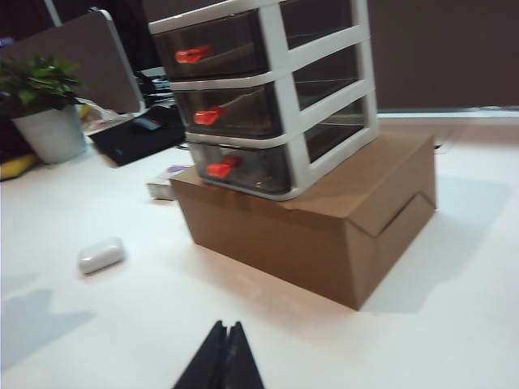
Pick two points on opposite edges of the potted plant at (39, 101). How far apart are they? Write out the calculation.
Real size ≈ 27.1 cm
Edges: (36, 55), (45, 162)
Size in pixels = sqrt((45 - 36)^2 + (162 - 55)^2) = 107 px
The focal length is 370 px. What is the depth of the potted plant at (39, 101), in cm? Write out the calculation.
Distance = focal length * real size / size in pixels = 370 * 27.1 / 107 = 93.7 cm
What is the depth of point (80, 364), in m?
0.327
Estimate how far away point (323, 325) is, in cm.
30.4
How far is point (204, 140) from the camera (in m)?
0.353
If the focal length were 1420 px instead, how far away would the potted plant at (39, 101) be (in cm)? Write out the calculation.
Distance = focal length * real size / size in pixels = 1420 * 27.1 / 107 = 359.6 cm
